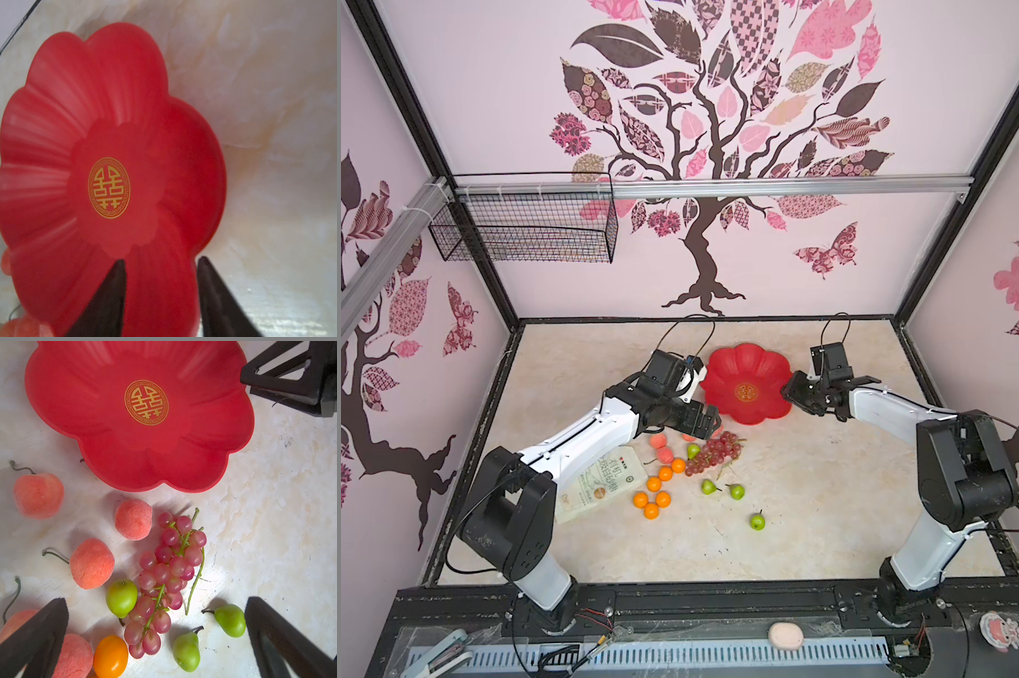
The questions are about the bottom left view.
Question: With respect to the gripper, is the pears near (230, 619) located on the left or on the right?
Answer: Right.

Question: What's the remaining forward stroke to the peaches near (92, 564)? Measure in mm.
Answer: 66 millimeters.

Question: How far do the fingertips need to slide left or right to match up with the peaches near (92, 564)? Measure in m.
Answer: Left 0.054 meters.

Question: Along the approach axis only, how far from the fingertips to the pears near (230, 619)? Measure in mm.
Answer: 75 millimeters.

